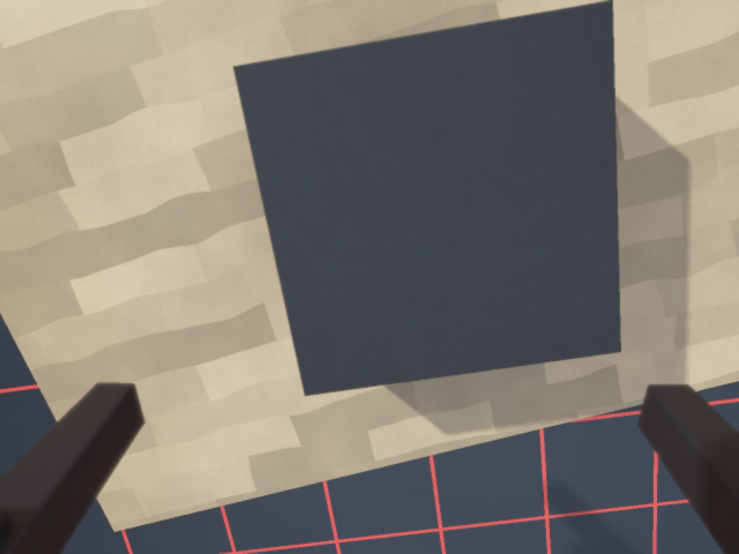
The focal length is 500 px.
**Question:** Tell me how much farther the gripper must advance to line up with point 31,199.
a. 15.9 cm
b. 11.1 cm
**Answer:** b.

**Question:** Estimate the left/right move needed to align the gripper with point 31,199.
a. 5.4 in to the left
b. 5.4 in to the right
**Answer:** a.

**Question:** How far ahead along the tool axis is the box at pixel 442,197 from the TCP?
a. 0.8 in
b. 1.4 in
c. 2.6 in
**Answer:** c.

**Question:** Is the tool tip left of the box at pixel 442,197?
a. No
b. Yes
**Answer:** b.

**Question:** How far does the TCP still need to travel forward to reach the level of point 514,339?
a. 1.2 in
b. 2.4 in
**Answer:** b.

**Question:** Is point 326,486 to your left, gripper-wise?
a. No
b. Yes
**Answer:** b.

